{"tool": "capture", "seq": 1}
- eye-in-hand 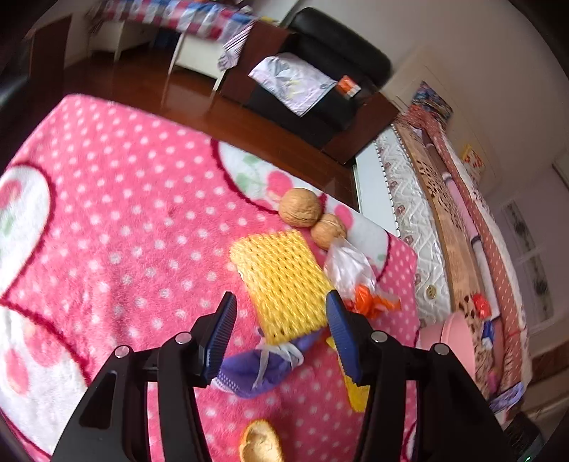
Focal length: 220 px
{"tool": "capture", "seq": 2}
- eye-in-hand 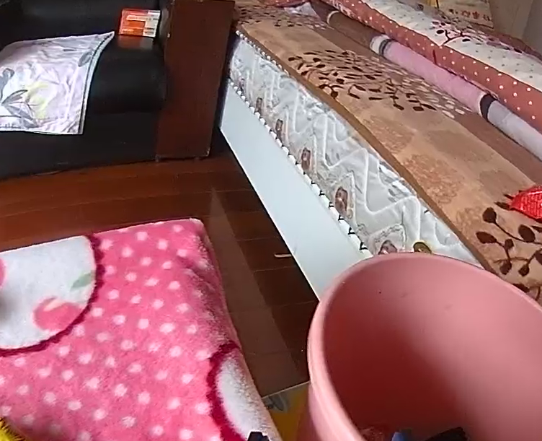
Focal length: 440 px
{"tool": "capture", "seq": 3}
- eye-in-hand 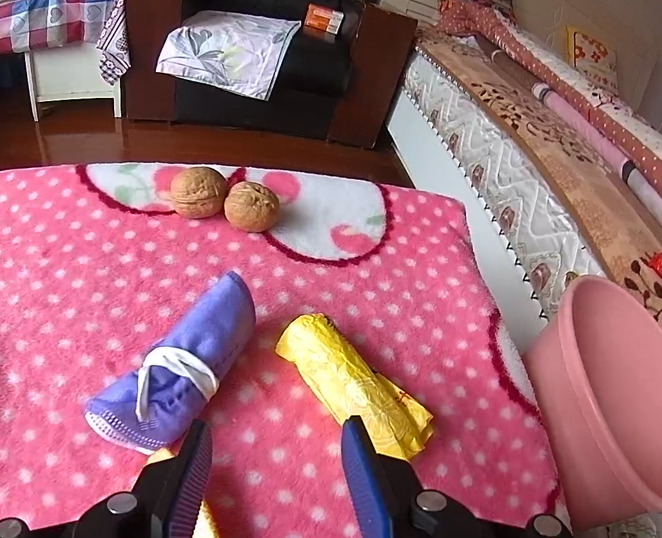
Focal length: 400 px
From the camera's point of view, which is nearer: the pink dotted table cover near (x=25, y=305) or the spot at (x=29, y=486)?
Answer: That would be the spot at (x=29, y=486).
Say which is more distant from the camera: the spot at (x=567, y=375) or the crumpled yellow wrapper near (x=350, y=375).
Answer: the spot at (x=567, y=375)
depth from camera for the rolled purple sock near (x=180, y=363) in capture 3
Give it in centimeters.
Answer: I'd say 16.3 centimeters.
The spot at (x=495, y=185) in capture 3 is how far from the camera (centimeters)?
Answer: I'd say 79.2 centimeters.
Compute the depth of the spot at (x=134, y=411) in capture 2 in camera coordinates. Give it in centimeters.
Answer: 22.2 centimeters.
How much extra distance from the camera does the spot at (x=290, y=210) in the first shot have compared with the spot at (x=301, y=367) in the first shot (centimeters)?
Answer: The spot at (x=290, y=210) in the first shot sits 3.5 centimeters further back.
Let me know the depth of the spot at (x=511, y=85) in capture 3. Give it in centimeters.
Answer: Around 95.6 centimeters.
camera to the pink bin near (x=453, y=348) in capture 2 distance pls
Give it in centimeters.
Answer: About 36.2 centimeters from the camera.
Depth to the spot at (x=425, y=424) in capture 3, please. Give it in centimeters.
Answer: Around 18.4 centimeters.
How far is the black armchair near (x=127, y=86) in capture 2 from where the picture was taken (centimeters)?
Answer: The camera is 120.7 centimeters from the black armchair near (x=127, y=86) in capture 2.
